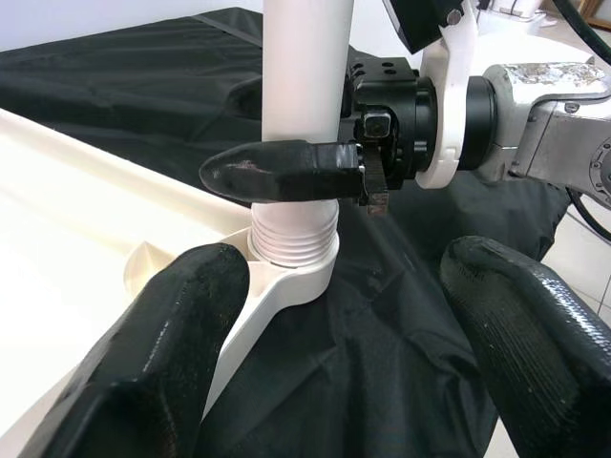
Estimate how far from the lens pixel x=317, y=186 is. Measure in mm. A rough figure will do.
166 mm

Checking: how far is pixel x=550, y=152 from my camera right now? Measure in mm. A rough figure will do.
190 mm

Which one is farther, camera-wise: pixel x=100, y=172 or pixel x=82, y=265?
pixel x=100, y=172

how far pixel x=307, y=196 from pixel x=82, y=265
Measure in mm. A rough figure will do.
152 mm

Not the pixel distance, the real one: how far is pixel x=305, y=123 from pixel x=550, y=152? Measure in mm. A rough figure will do.
122 mm

